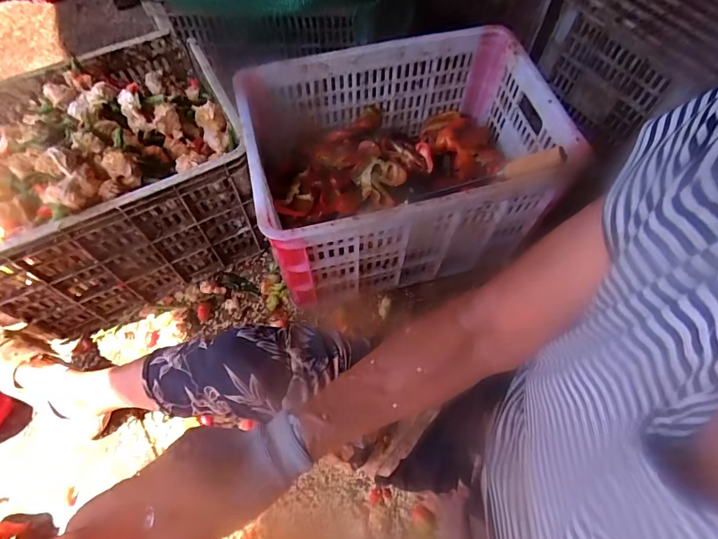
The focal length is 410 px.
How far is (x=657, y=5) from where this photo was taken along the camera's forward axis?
0.818m

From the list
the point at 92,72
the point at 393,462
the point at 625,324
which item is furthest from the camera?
the point at 92,72

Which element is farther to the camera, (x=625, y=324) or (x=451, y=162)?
(x=451, y=162)

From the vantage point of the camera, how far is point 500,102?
846mm

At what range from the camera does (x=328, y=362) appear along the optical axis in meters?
0.459

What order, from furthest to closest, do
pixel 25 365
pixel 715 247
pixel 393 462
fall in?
pixel 25 365 → pixel 393 462 → pixel 715 247

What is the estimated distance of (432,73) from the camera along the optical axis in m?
0.837

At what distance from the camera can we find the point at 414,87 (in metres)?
0.860

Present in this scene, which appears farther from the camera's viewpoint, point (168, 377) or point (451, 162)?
point (451, 162)

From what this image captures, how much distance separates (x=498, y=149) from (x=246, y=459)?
777 millimetres

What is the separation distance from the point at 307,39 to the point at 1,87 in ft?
1.925

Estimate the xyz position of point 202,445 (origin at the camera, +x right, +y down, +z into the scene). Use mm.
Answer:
(-117, 131, 309)

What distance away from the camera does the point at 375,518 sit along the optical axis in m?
0.663

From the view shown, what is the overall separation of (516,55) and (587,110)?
27.1 centimetres

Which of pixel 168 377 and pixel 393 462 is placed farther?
pixel 168 377

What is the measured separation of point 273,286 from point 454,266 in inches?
14.61

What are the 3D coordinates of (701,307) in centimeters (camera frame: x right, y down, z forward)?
(16.1, 1.8, 19.4)

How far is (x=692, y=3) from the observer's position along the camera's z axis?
0.808 metres

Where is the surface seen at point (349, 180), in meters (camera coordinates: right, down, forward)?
(-0.019, -0.167, 0.779)

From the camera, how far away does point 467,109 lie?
0.935 m

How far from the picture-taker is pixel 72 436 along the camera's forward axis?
71.1 centimetres

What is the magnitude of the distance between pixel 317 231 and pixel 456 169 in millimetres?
414

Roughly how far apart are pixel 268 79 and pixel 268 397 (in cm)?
57.7
